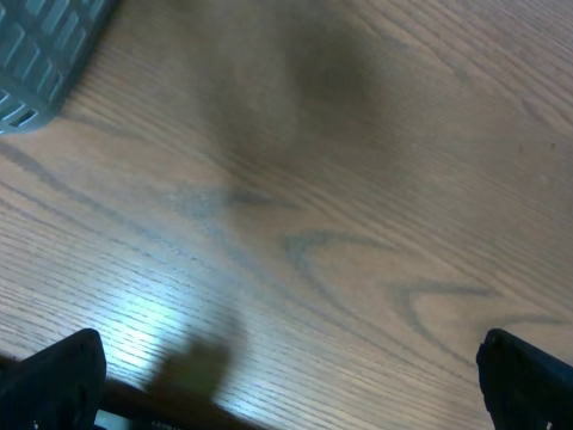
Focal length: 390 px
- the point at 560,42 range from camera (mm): 399
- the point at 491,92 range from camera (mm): 383
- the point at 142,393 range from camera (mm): 317
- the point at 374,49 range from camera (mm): 364
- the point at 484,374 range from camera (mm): 93
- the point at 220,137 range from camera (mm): 336
